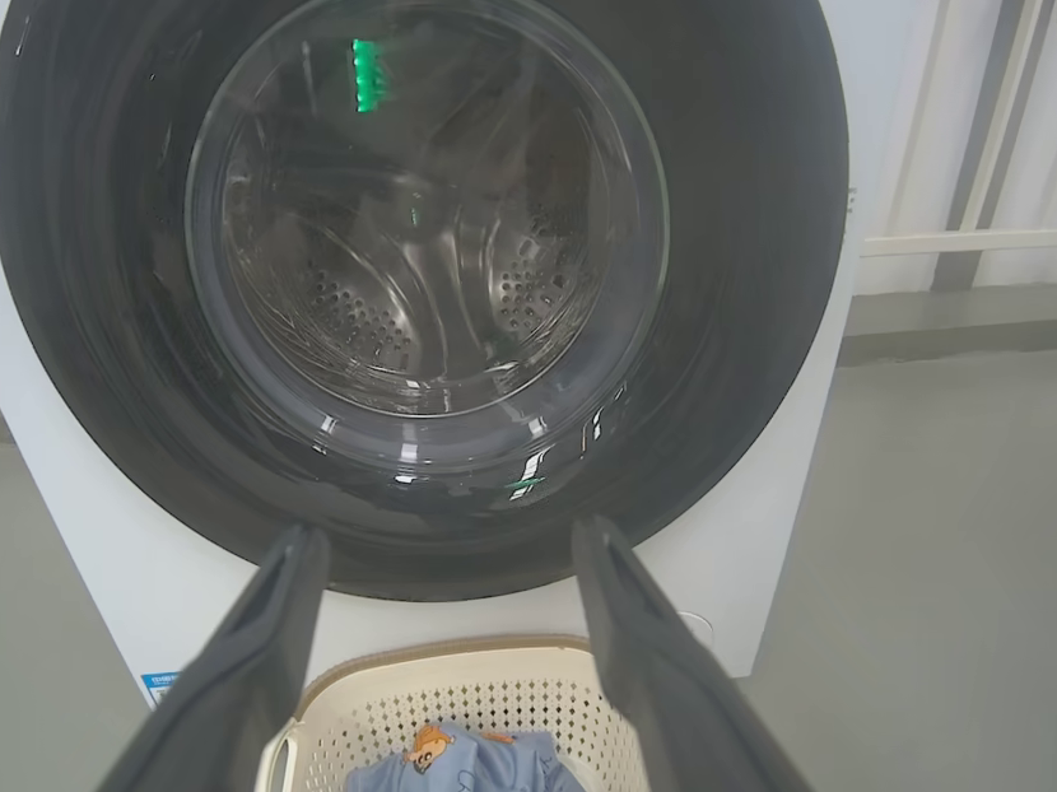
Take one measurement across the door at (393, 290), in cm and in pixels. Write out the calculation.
Actual size ≈ 46.2 cm
Edges: (12, 290), (825, 290)
Apparent size = 825 - 12 = 813 px
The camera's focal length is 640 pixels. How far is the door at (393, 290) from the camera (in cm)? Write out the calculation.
Depth = focal length * actual size / apparent size = 640 * 46.2 / 813 = 36.4 cm
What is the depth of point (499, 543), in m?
0.457
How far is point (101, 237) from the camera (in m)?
0.346
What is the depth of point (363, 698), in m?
0.534
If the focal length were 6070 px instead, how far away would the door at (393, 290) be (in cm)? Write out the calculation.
Depth = focal length * actual size / apparent size = 6070 * 46.2 / 813 = 344.9 cm
